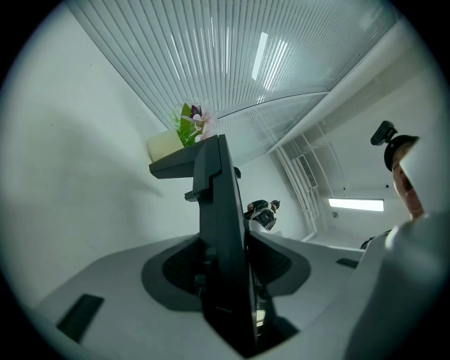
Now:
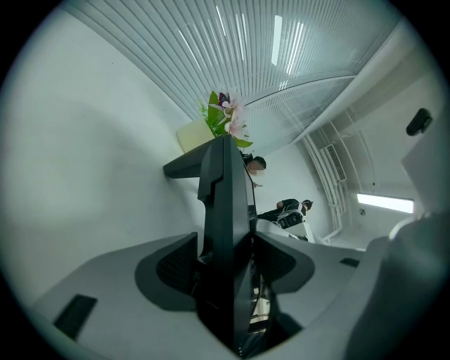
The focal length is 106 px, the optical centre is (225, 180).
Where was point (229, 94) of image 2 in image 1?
[201, 107]
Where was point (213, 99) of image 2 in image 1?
[185, 111]
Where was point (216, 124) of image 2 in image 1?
[188, 135]
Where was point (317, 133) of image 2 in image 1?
[289, 145]
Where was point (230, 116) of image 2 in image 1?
[201, 129]
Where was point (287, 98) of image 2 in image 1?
[261, 113]
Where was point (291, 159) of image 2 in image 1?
[265, 169]
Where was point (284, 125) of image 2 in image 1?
[259, 137]
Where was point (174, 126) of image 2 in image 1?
[146, 135]
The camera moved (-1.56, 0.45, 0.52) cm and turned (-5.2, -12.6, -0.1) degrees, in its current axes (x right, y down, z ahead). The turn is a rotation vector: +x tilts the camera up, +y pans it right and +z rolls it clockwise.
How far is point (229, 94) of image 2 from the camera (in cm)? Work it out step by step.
In image 1: (201, 107)
Lens distortion: too large to triangulate
Depth ≈ 17.2 cm
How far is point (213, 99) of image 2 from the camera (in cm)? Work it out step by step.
In image 1: (185, 111)
Lens distortion: too large to triangulate
Depth ≈ 18.3 cm
